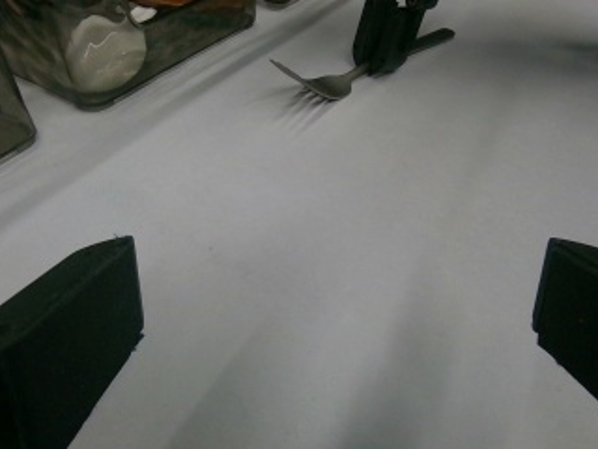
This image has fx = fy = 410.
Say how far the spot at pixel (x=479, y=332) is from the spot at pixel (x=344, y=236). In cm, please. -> approx. 6.1 cm
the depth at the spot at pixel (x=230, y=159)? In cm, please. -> approx. 19.0 cm
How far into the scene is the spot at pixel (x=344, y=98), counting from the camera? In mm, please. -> approx. 237 mm
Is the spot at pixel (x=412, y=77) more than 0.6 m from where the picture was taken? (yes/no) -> no
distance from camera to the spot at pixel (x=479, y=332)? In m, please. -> approx. 0.144 m
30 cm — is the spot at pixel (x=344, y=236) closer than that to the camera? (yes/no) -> yes
